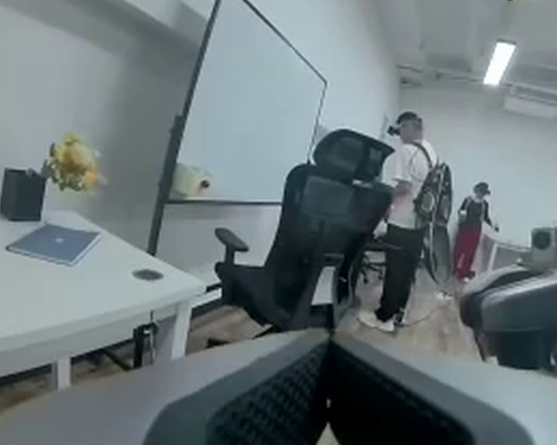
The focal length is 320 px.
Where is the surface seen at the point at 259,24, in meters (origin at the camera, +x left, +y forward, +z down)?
(0.111, 1.340, -0.911)

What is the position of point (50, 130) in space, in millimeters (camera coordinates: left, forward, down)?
(808, 1011, -298)

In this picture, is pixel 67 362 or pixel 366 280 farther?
pixel 366 280

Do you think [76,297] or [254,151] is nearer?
[76,297]

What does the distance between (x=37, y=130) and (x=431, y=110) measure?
5330 mm

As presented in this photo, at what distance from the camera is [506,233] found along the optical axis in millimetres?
4244

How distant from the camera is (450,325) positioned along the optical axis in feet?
8.944

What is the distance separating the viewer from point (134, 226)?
1.490 metres

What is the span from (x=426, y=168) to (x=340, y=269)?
4.635 feet

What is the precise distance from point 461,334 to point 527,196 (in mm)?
3023

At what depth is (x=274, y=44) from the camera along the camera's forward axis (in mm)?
1492

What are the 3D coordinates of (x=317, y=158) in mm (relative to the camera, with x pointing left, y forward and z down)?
(-139, 1157, -235)

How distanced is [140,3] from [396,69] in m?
4.763

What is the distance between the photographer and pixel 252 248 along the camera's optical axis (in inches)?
101.06

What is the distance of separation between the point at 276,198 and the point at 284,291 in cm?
84.4

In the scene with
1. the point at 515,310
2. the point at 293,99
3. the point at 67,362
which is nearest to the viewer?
the point at 515,310

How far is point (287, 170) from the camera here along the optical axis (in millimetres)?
2031

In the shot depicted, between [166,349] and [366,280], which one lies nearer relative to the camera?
[166,349]

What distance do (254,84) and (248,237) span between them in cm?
126.1

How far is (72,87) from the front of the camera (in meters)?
1.023

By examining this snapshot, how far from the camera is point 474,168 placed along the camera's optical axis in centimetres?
448.9

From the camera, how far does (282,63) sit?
63.60 inches

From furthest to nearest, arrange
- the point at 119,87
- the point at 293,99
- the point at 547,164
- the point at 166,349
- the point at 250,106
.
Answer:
1. the point at 547,164
2. the point at 293,99
3. the point at 250,106
4. the point at 119,87
5. the point at 166,349
